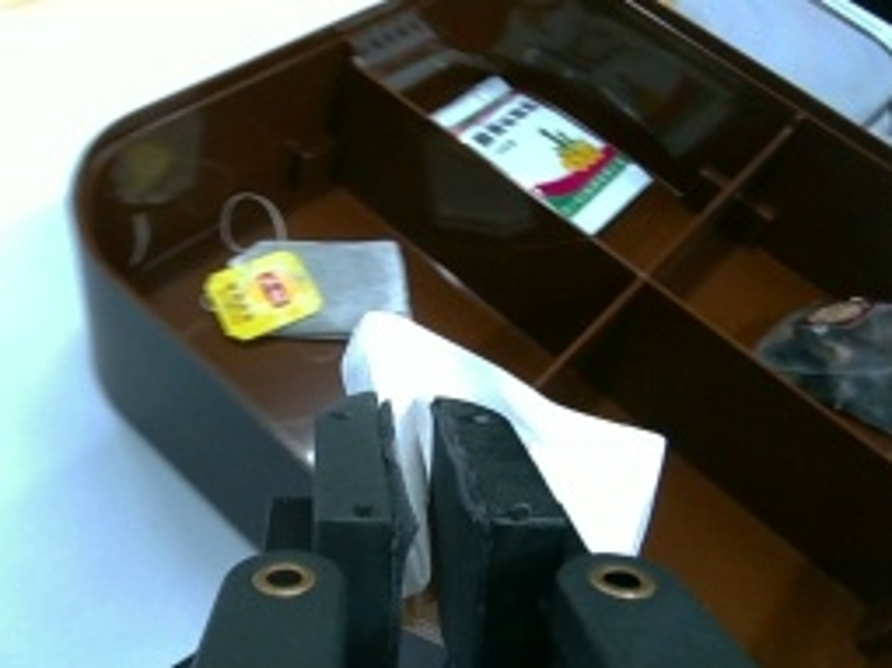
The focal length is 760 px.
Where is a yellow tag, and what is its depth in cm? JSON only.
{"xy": [260, 292], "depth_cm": 24.6}
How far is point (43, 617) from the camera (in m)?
0.192
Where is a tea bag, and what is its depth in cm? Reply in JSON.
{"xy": [841, 344], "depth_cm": 26.3}
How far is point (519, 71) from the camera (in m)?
0.338
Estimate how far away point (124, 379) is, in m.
0.206
